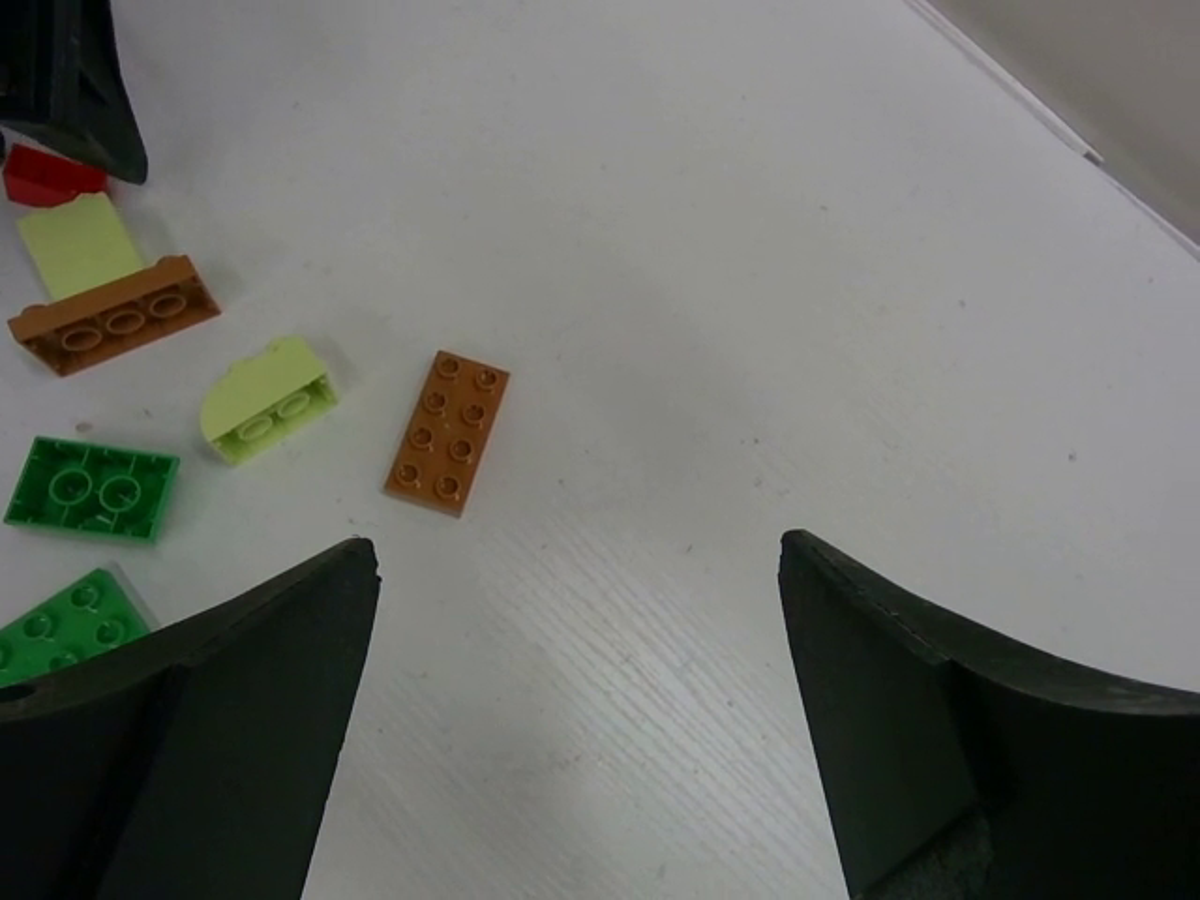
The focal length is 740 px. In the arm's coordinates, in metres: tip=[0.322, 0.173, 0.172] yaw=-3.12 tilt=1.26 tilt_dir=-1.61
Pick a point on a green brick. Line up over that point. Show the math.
Green brick: at (77, 488)
Where the gripper would land: (516, 648)
Gap right in the image ≈ -0.160 m
Gap up in the image ≈ 0.050 m
Image right, in the arm's axes = (cos(yaw), sin(yaw)) = (cos(-3.12), sin(-3.12)) = (-1.000, -0.022)
Image up, in the arm's axes = (-sin(yaw), cos(yaw)) = (0.022, -1.000)
Move = gap right · image right + gap up · image up = -0.160 · (-1.000, -0.022) + 0.050 · (0.022, -1.000) = (0.161, -0.046) m
New position = tip + move = (0.322, 0.173) + (0.161, -0.046) = (0.483, 0.127) m
Distance to move = √(0.161² + (-0.046)²) = 0.167 m
Lined up before the move (within 0.02 m)? 0.167 ≥ 0.02, so no
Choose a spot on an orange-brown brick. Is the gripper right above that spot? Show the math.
Orange-brown brick: at (443, 441)
Where the gripper would land: (516, 648)
Gap right in the image ≈ -0.033 m
Gap up in the image ≈ 0.078 m
Image right, in the arm's axes = (cos(yaw), sin(yaw)) = (cos(-3.12), sin(-3.12)) = (-1.000, -0.022)
Image up, in the arm's axes = (-sin(yaw), cos(yaw)) = (0.022, -1.000)
Move = gap right · image right + gap up · image up = -0.033 · (-1.000, -0.022) + 0.078 · (0.022, -1.000) = (0.035, -0.077) m
New position = tip + move = (0.322, 0.173) + (0.035, -0.077) = (0.357, 0.096) m
Distance to move = √(0.035² + (-0.077)²) = 0.085 m
Lined up (within 0.02 m)? 0.085 ≥ 0.02, so no
